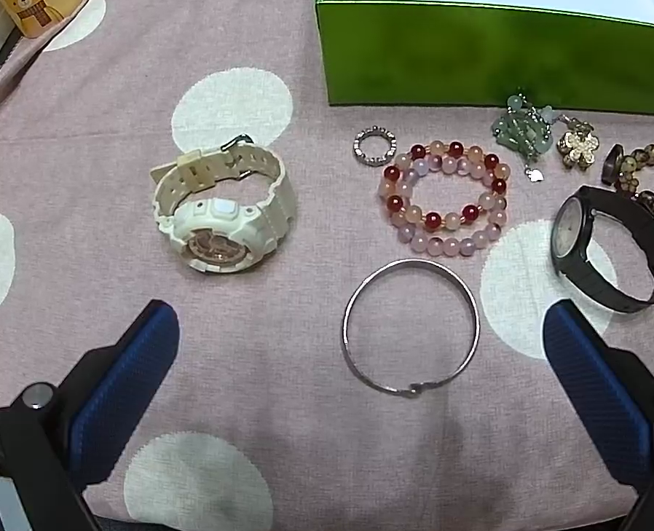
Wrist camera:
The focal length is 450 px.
- camera-to-black watch distance: 19.5 centimeters
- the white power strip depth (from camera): not found
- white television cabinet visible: N
- point (272, 218) depth value: 19.2 centimeters
- cream watch position in the image: (219, 210)
- point (89, 61) z distance from camera: 26.6 centimeters
